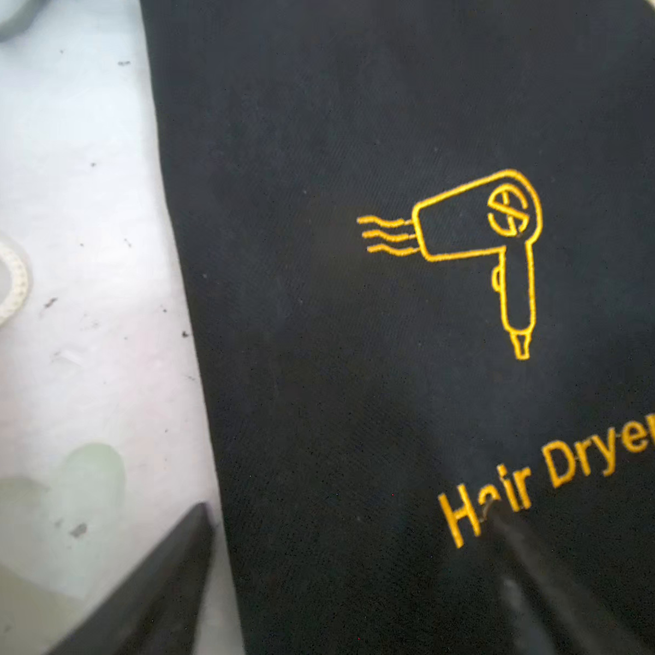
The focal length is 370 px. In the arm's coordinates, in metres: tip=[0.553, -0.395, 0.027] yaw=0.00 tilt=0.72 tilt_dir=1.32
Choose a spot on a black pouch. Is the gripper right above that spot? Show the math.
Black pouch: at (406, 317)
Where the gripper would land: (344, 513)
Gap right in the picture: about 0.021 m
Gap up in the picture: about 0.054 m
Picture right, in the arm's axes = (cos(yaw), sin(yaw)) = (cos(0.00), sin(0.00)) = (1.000, 0.000)
Picture up, in the arm's axes = (-sin(yaw), cos(yaw)) = (0.000, 1.000)
Move = gap right * picture right + gap up * picture up = 0.021 * (1.000, 0.000) + 0.054 * (0.000, 1.000) = (0.021, 0.054) m
Target = tip + move = (0.553, -0.395) + (0.021, 0.054) = (0.574, -0.341) m
Length of the move = sqrt(0.021^2 + 0.054^2) = 0.058 m
Lined up (within 0.02 m)? 0.058 >= 0.02, so no
